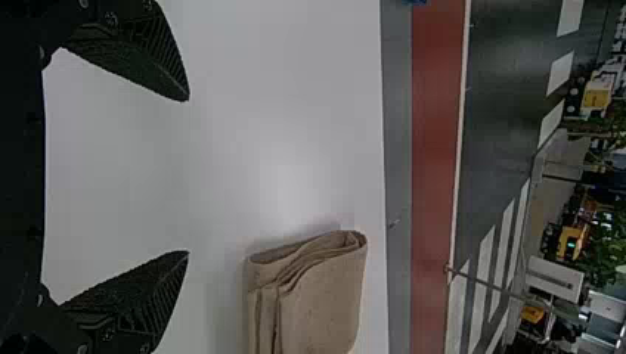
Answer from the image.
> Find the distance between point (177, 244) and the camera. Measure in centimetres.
The depth is 31.4 cm.
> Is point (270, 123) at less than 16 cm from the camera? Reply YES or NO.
NO
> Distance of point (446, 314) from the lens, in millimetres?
Point (446, 314) sits about 3769 mm away.
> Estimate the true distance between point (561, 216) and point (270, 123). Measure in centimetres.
~1167.9 cm
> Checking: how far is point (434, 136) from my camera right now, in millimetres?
2552 mm from the camera.
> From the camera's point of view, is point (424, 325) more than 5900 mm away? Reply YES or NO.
NO
